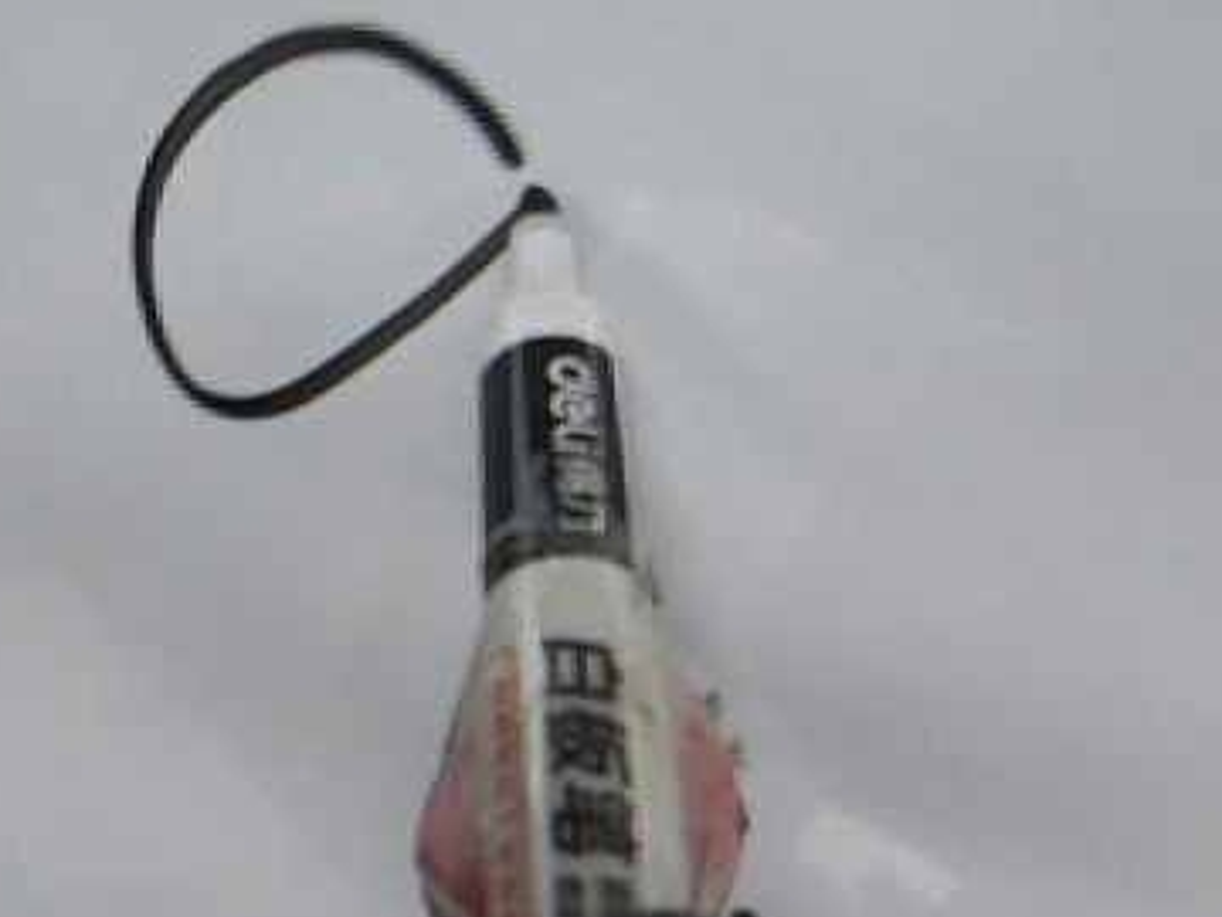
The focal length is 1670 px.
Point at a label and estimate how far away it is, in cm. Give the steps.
Pixel: (554, 470)
Edge pixels: (483, 461), (622, 457)
Apparent size = √((622 − 483)² + (461 − 457)²) = 139 px
Actual size ≈ 1.3 cm
Depth = focal length × actual size / apparent size = 1670 × 1.3 / 139 = 15.6 cm
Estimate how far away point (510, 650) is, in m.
0.131
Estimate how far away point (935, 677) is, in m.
0.190
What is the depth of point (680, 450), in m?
0.197
